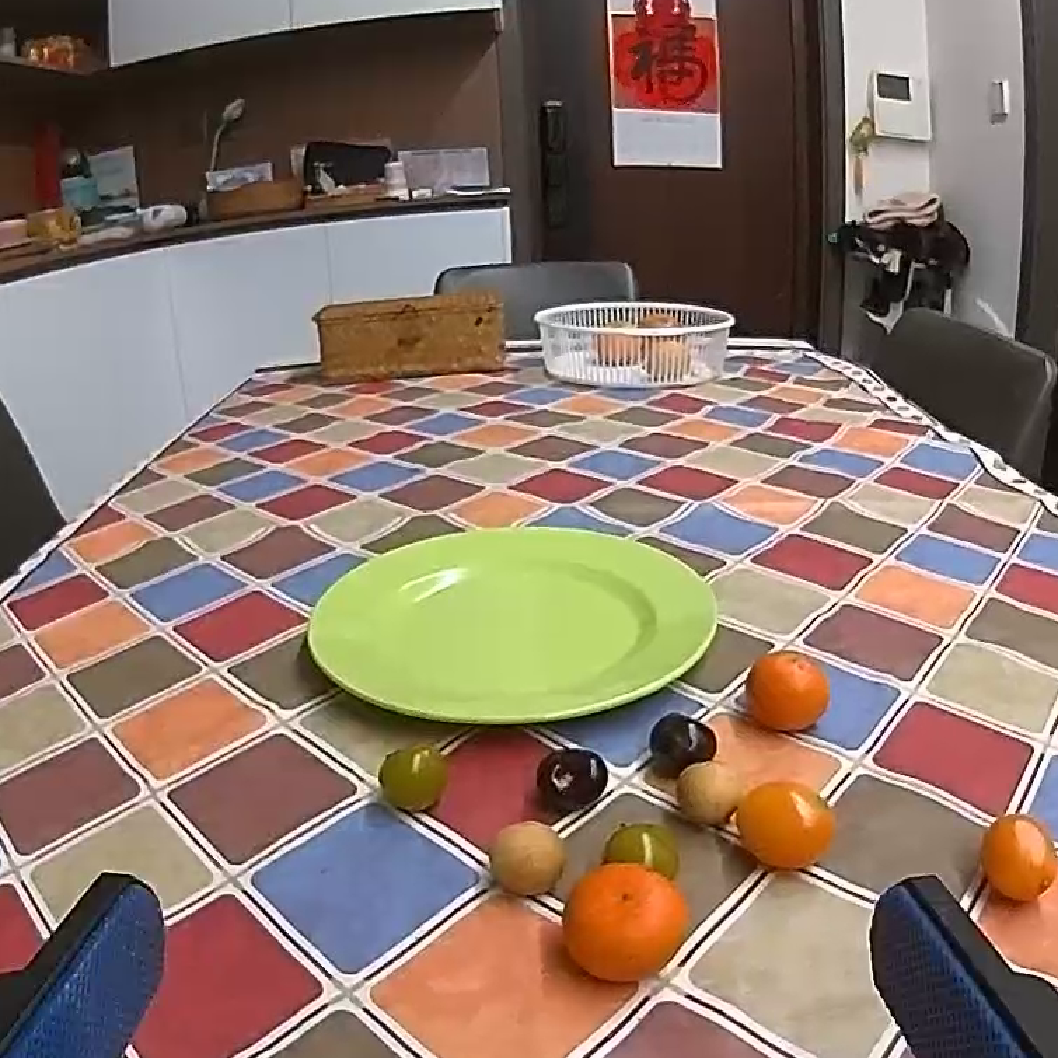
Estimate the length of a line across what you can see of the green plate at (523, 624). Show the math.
Real size ≈ 21.7 cm
Edges: (310, 626), (715, 626)
Size in the image = 715 − 310 = 405 px
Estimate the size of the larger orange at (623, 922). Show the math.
Real size ≈ 4.0 cm
Edges: (564, 922), (687, 922)
Size in the image = 687 − 564 = 123 px
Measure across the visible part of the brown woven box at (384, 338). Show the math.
Real size ≈ 24.6 cm
Edges: (320, 343), (502, 329)
Size in the image = √((502 − 320)² + (343 − 329)²) = 183 px
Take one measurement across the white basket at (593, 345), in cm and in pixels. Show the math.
Real size ≈ 23.2 cm
Edges: (541, 344), (725, 344)
Size in the image = 725 − 541 = 184 px
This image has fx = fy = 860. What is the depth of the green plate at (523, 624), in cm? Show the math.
Distance = focal length × real size ÷ size in the image = 860 × 21.7 ÷ 405 = 46.1 cm
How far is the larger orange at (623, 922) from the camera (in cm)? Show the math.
Distance = focal length × real size ÷ size in the image = 860 × 4.0 ÷ 123 = 28.0 cm
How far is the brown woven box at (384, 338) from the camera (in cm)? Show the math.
Distance = focal length × real size ÷ size in the image = 860 × 24.6 ÷ 183 = 115.6 cm
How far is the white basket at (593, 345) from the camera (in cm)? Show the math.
Distance = focal length × real size ÷ size in the image = 860 × 23.2 ÷ 184 = 108.4 cm
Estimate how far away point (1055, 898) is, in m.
0.280
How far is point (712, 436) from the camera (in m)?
0.816
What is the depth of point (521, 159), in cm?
212.8
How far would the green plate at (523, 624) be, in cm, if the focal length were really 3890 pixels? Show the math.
Distance = focal length × real size ÷ size in the image = 3890 × 21.7 ÷ 405 = 208.4 cm
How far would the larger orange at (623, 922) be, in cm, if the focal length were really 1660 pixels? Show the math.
Distance = focal length × real size ÷ size in the image = 1660 × 4.0 ÷ 123 = 54.0 cm
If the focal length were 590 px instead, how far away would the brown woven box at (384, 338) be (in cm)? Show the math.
Distance = focal length × real size ÷ size in the image = 590 × 24.6 ÷ 183 = 79.3 cm
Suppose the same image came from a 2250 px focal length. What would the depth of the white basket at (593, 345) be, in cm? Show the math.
Distance = focal length × real size ÷ size in the image = 2250 × 23.2 ÷ 184 = 283.7 cm
